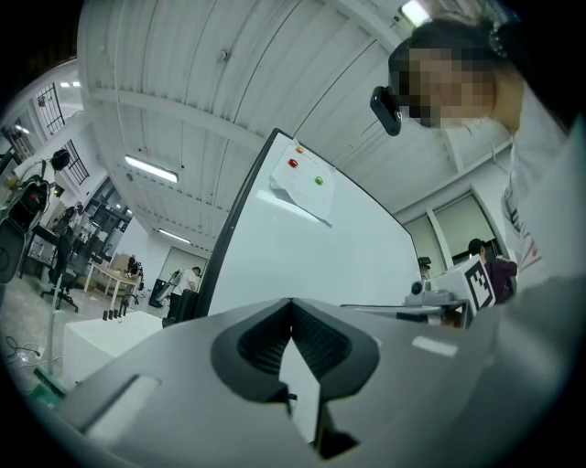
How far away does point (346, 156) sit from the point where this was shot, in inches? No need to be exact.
It's 58 inches away.
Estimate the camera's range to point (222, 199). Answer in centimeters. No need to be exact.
About 239 centimeters.
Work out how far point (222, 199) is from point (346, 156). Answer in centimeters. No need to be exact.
Roughly 218 centimeters in a straight line.
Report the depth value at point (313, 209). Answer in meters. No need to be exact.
Roughly 0.34 meters.
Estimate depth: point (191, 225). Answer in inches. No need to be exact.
133 inches, roughly.
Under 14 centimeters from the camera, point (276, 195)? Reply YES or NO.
NO
